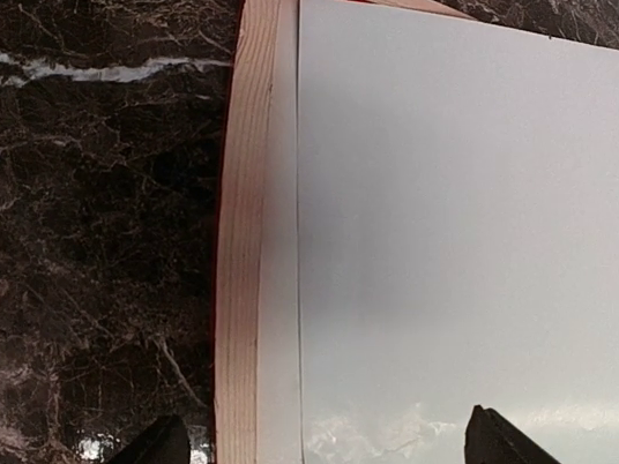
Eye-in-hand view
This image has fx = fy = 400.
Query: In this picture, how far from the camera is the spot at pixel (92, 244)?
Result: 13.8 cm
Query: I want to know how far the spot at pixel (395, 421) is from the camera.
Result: 16.9 cm
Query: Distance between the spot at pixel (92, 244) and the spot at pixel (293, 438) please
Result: 11.6 cm
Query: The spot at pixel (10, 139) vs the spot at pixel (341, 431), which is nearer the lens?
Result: the spot at pixel (10, 139)
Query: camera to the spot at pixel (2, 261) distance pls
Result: 12.4 cm
